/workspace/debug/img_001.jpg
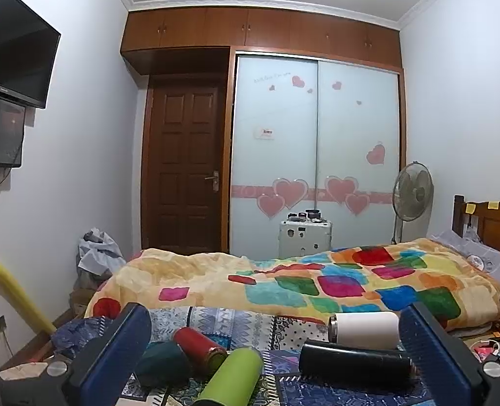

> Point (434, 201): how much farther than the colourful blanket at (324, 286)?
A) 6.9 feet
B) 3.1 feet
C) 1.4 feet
B)
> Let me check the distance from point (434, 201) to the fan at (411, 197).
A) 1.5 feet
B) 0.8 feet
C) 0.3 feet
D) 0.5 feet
B)
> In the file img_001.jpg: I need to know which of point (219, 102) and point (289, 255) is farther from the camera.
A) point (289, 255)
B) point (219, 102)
B)
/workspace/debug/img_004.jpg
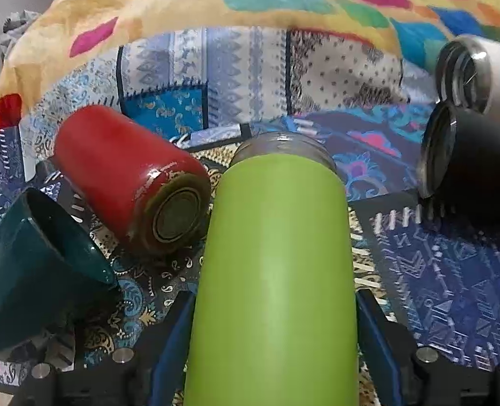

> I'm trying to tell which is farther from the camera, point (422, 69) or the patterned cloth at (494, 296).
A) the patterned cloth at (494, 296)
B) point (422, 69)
B)
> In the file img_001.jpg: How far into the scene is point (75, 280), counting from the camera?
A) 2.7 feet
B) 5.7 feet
B)
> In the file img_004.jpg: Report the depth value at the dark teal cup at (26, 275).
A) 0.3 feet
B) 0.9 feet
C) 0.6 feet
A)
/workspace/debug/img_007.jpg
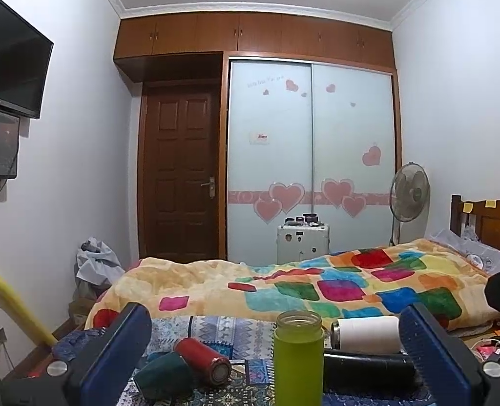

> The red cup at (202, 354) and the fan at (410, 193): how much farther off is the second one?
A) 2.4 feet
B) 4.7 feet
B)
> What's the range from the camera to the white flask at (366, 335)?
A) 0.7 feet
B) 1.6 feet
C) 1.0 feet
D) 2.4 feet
B)
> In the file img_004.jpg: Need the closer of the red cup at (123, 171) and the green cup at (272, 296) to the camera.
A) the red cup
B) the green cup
B)
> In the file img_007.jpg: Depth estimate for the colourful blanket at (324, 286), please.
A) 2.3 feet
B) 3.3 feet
B)
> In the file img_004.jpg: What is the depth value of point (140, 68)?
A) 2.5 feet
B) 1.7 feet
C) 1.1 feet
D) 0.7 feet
C)
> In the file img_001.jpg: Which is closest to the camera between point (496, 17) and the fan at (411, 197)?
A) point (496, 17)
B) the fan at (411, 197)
A)
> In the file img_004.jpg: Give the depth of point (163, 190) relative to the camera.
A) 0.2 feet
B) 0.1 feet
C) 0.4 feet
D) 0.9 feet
C)
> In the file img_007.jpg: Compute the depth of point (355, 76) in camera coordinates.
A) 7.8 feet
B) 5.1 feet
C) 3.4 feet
A)
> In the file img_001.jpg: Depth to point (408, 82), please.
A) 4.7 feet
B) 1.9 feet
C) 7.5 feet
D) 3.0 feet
C)
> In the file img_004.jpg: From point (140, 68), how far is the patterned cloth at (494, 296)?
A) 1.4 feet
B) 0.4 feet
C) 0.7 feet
A)
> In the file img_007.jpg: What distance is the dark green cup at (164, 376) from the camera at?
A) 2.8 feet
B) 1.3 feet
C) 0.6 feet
B)
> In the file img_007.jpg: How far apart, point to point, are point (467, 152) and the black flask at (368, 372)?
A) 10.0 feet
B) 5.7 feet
B)
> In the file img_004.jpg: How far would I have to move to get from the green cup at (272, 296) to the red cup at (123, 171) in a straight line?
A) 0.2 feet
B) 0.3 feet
B)
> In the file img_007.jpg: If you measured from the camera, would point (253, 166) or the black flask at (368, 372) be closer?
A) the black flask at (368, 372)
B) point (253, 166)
A)
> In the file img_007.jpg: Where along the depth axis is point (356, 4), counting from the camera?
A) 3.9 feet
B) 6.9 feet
B)
